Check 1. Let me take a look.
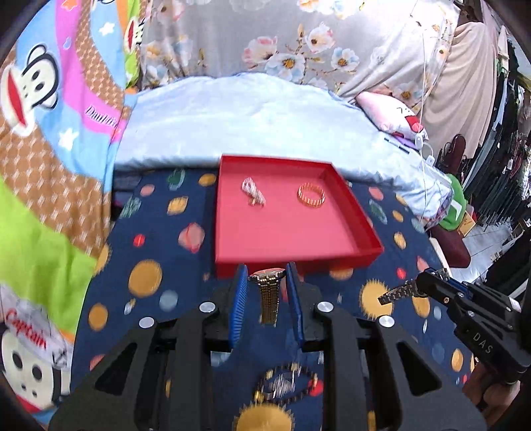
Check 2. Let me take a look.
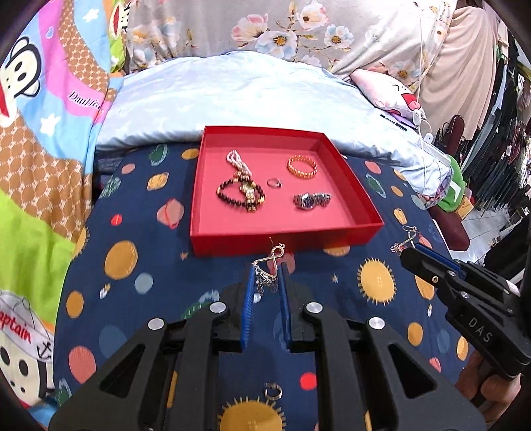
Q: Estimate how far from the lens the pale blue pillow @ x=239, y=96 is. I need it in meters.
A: 0.490 m.
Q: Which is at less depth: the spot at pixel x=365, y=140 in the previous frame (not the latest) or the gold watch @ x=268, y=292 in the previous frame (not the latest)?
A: The gold watch @ x=268, y=292 in the previous frame (not the latest).
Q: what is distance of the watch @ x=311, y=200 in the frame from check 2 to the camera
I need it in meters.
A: 0.302 m.
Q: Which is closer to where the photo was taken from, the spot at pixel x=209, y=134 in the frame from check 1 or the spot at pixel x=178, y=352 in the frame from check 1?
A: The spot at pixel x=178, y=352 in the frame from check 1.
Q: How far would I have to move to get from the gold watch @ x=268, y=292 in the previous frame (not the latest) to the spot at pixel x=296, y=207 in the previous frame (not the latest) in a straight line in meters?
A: 0.276 m.
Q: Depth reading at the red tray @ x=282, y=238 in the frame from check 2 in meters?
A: 0.222 m.
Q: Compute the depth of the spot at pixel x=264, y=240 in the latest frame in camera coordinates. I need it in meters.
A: 0.219 m.
